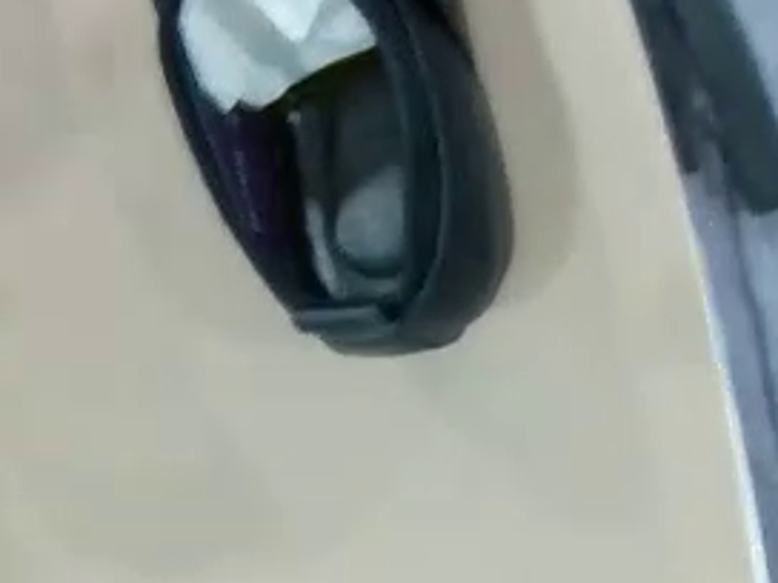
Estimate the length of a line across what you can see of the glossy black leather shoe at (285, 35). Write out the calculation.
Real size: about 8.3 cm
Edges: (161, 58), (460, 5)
Apparent size = sqrt((460 - 161)^2 + (58 - 5)^2) = 304 px
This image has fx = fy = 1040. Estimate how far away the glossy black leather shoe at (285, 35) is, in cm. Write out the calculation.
Distance from the camera = focal length * real size / apparent size = 1040 * 8.3 / 304 = 28.4 cm
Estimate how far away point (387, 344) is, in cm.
27.5
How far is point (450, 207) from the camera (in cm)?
26.7
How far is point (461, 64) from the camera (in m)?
0.27
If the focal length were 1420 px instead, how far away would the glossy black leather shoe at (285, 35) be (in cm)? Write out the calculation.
Distance from the camera = focal length * real size / apparent size = 1420 * 8.3 / 304 = 38.8 cm
